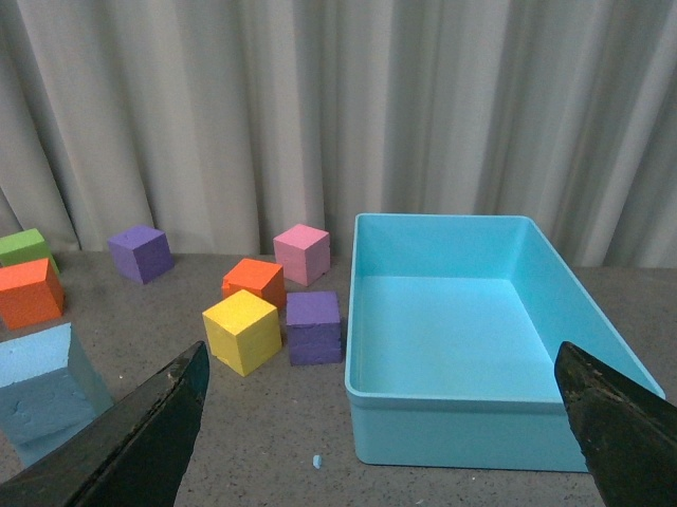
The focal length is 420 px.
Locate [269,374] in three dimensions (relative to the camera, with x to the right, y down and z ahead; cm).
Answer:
(-7.7, 12.8, 46.3)

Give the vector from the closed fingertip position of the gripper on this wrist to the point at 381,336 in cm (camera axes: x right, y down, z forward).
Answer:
(4.4, 7.3, 41.6)

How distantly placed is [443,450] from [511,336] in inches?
8.63

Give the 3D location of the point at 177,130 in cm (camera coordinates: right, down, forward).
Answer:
(-23.7, -18.8, 61.3)

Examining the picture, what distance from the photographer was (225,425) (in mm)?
406

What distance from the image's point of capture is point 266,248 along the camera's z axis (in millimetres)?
736

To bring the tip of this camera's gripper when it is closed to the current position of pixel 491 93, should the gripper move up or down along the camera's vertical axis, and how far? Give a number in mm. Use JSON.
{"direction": "up", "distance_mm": 245}

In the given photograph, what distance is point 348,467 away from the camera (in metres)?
0.366

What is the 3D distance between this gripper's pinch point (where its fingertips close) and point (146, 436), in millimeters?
51

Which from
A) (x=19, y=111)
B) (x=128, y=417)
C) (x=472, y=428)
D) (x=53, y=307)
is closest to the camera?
(x=128, y=417)

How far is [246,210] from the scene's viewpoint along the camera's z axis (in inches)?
26.66

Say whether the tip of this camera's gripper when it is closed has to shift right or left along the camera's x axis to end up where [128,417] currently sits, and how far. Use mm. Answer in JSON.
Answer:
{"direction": "left", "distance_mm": 44}

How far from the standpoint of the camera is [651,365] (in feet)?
1.582

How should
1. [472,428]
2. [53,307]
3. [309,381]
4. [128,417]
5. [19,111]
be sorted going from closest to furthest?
[128,417]
[472,428]
[309,381]
[53,307]
[19,111]

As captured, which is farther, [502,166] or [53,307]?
[502,166]

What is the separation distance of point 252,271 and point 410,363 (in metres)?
0.225

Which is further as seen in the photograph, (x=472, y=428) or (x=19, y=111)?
(x=19, y=111)

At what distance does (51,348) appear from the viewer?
1.125ft

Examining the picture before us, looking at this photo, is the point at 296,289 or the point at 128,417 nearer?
the point at 128,417

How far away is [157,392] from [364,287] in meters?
0.540

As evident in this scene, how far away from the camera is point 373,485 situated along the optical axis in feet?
1.156

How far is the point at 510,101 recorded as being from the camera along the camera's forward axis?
60.9cm

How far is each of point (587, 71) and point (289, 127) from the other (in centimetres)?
41.1

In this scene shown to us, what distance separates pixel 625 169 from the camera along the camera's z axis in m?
0.618

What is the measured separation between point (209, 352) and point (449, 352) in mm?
281

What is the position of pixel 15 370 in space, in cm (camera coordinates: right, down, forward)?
(-25.1, 8.7, 32.4)

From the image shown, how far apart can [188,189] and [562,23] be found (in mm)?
580
